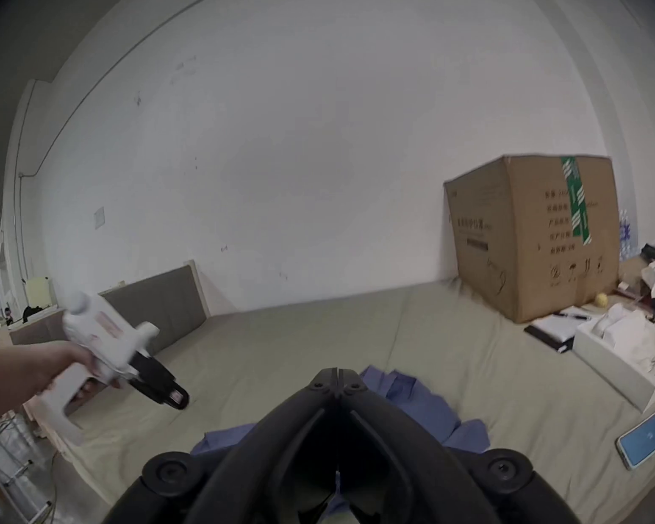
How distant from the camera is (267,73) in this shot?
111.9 centimetres

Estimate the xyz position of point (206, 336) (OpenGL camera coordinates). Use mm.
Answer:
(-598, -361, -1056)

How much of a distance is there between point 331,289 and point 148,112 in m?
1.912

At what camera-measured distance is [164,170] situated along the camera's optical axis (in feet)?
4.394

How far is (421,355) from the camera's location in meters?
0.570

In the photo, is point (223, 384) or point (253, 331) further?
point (253, 331)

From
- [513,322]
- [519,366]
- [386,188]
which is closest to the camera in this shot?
[519,366]

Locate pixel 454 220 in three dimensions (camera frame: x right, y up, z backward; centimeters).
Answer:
(61.9, 20.8, -106.5)

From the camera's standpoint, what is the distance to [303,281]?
1.307 metres

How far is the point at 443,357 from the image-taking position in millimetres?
535

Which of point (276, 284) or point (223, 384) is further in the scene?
point (276, 284)

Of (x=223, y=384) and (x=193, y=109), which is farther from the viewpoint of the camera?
(x=193, y=109)

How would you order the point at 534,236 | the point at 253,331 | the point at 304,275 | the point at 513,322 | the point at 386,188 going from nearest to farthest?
1. the point at 534,236
2. the point at 513,322
3. the point at 253,331
4. the point at 386,188
5. the point at 304,275

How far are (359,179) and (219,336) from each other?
1.023 meters

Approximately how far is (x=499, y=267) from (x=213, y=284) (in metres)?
1.497

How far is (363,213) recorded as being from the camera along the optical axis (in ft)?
3.899

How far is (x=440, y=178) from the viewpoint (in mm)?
1086

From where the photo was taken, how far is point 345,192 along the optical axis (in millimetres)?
1183

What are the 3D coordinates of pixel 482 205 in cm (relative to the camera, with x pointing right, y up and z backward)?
(53.7, 20.2, -71.1)

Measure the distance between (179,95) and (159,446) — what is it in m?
1.929

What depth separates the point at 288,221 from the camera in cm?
126.0

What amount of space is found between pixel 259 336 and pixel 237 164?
944 mm

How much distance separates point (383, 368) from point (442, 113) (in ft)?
4.025
